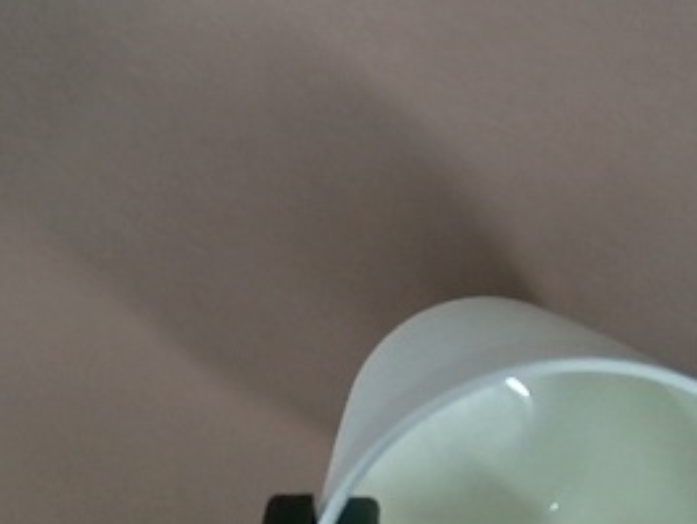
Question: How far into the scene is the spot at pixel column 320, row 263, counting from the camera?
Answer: In camera coordinates, the spot at pixel column 320, row 263 has a depth of 23.9 cm.

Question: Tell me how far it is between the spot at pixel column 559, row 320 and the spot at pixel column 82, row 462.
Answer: The estimated distance from the spot at pixel column 82, row 462 to the spot at pixel column 559, row 320 is 13.1 cm.

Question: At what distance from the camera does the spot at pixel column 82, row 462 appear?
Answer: The distance between the lens and the spot at pixel column 82, row 462 is 25.8 cm.

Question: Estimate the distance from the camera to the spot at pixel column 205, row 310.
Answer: The distance from the camera to the spot at pixel column 205, row 310 is 24.5 cm.

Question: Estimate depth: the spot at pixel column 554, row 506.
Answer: Relative to the camera, the spot at pixel column 554, row 506 sits at a depth of 21.5 cm.

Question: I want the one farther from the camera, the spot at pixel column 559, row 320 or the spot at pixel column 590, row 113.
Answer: Seen from the camera, of the spot at pixel column 559, row 320 and the spot at pixel column 590, row 113 the further one is the spot at pixel column 590, row 113.

